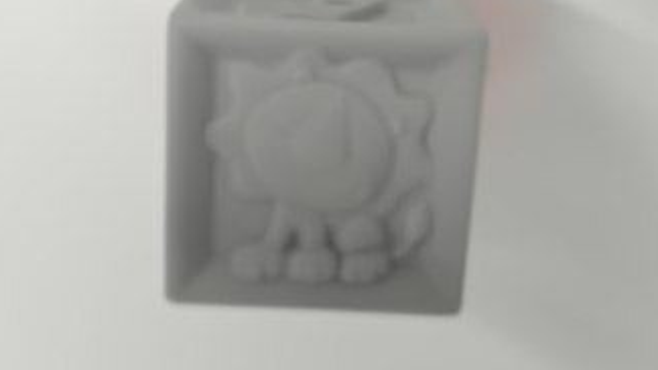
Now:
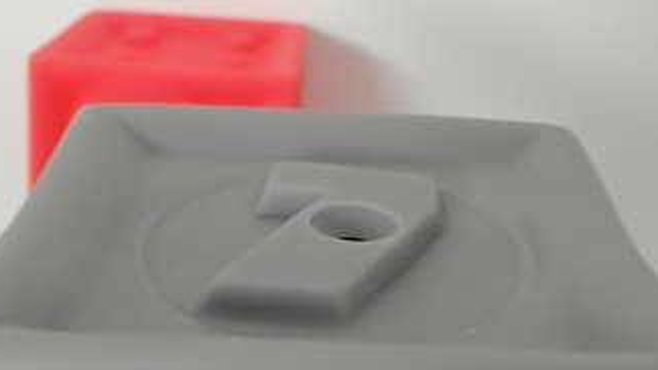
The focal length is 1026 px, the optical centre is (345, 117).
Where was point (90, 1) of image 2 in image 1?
out of view
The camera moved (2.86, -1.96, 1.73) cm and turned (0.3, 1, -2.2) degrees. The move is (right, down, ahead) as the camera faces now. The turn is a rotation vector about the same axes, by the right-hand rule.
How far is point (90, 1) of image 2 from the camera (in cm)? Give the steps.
Same point in image 1: out of view, so can't triangulate
Estimated depth ~ 25.6 cm
